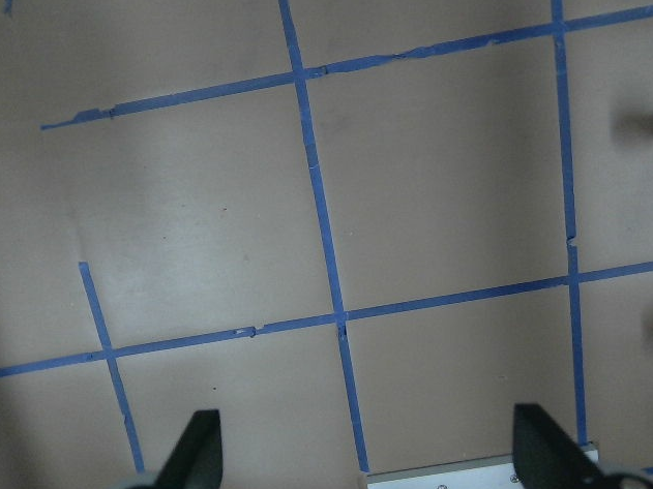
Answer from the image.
### I want to know how far pixel column 621, row 214 is from the camera.
18.5 in

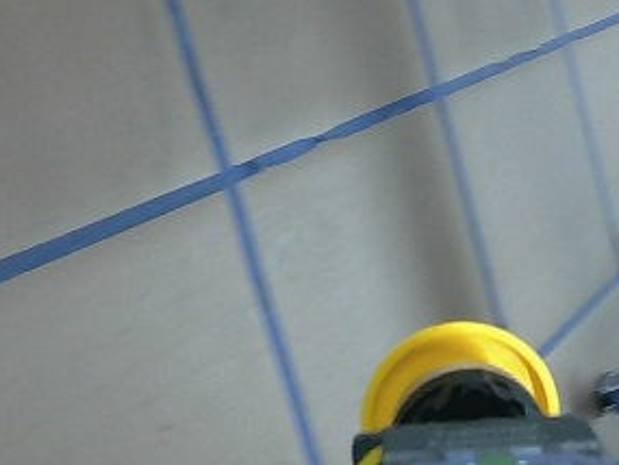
### I want to know how far pixel column 494, row 92 is from the camera.
34.8 in

